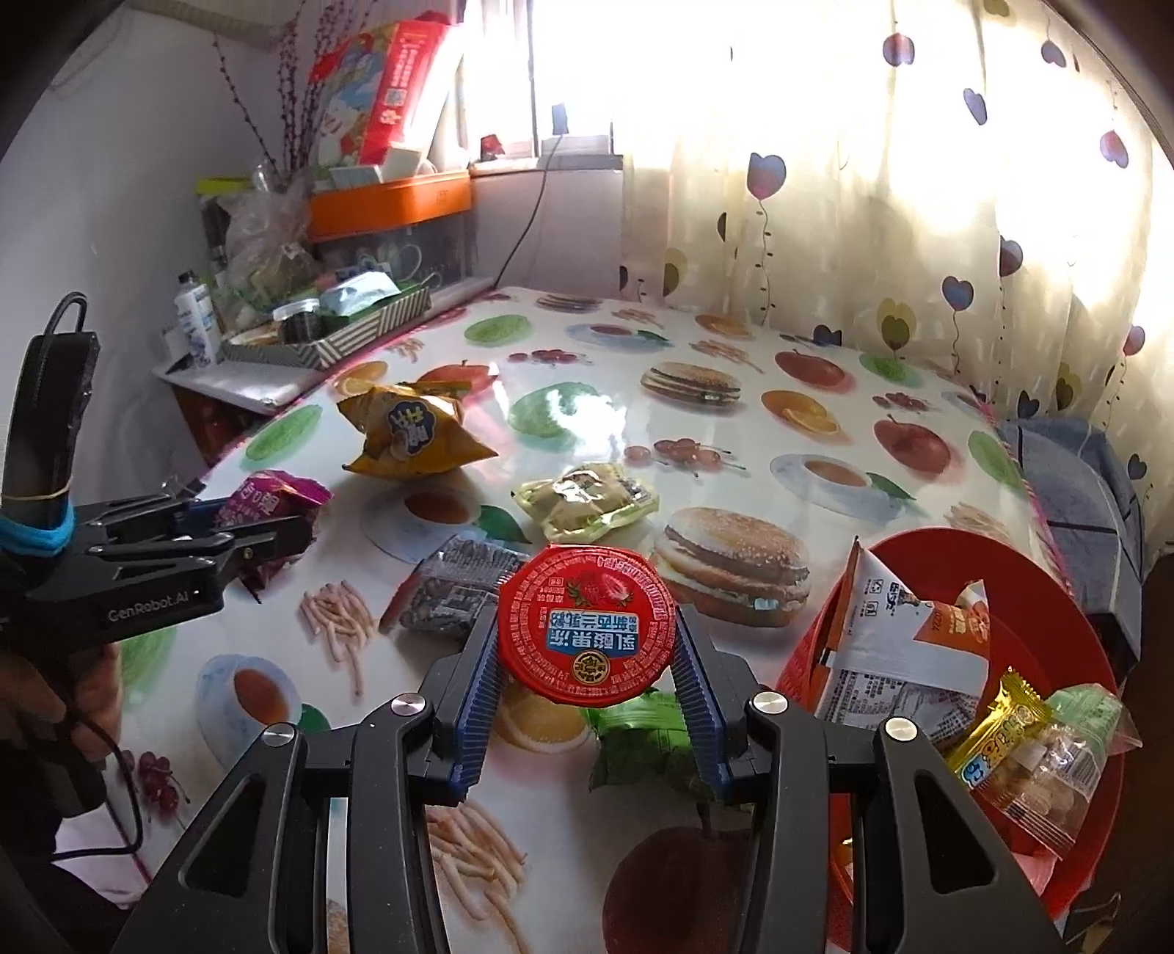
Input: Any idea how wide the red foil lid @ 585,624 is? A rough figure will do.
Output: Approx. 4 cm
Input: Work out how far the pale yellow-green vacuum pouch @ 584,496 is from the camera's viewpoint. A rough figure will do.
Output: Approx. 25 cm
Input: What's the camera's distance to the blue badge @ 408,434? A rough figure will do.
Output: Approx. 27 cm
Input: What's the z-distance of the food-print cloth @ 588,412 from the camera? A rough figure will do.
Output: Approx. 36 cm
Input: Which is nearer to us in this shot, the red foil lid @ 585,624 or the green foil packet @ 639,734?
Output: The red foil lid
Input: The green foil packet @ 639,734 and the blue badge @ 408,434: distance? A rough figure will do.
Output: Approx. 22 cm
